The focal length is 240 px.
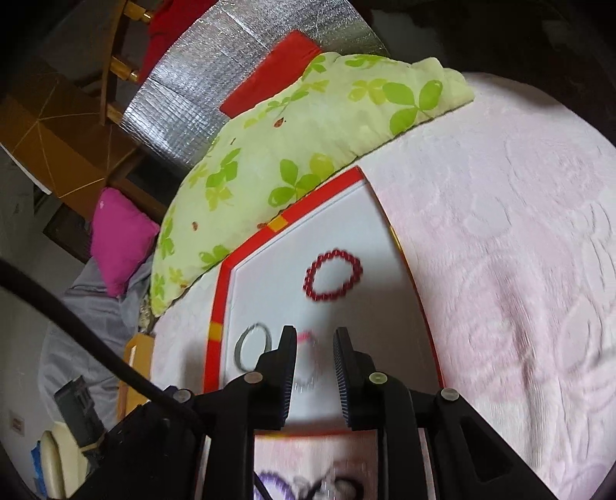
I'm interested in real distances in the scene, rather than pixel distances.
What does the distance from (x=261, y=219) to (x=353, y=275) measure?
221mm

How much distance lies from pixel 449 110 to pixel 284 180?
0.931 feet

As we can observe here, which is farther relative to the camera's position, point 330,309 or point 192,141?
point 192,141

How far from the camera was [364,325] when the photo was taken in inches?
7.59

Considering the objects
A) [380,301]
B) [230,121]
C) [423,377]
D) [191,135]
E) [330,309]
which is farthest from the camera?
[191,135]

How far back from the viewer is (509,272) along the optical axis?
13.7 cm

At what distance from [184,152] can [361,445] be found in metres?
1.120

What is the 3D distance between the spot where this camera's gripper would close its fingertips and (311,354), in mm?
91

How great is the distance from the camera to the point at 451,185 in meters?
0.205

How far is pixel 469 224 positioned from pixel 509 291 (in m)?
0.073

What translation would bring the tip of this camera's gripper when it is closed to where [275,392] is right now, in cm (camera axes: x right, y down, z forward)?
(-1.4, 0.7, -5.3)

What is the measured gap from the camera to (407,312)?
175mm

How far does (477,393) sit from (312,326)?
0.527 ft

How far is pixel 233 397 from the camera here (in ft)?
0.222

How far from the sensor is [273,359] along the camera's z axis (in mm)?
94

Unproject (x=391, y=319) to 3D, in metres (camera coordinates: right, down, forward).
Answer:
(0.064, 0.039, 0.181)

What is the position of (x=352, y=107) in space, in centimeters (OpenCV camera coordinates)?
(5.6, -22.8, 26.9)

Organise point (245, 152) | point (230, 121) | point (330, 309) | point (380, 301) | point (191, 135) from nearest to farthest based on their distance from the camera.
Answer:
point (380, 301)
point (330, 309)
point (245, 152)
point (230, 121)
point (191, 135)

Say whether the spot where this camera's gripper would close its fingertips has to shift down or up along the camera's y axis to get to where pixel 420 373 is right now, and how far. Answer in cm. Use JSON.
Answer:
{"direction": "down", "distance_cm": 3.7}

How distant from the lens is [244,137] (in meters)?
0.393

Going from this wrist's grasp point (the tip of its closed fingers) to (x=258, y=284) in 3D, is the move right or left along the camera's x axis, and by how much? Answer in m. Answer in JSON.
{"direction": "left", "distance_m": 0.075}

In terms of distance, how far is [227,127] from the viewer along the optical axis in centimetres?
50.0

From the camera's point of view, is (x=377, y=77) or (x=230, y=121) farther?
(x=230, y=121)

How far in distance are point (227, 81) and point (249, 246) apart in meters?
0.732

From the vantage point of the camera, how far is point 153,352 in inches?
21.93

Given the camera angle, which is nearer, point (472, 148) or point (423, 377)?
point (423, 377)

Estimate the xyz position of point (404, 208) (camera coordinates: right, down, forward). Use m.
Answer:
(0.098, -0.066, 0.231)
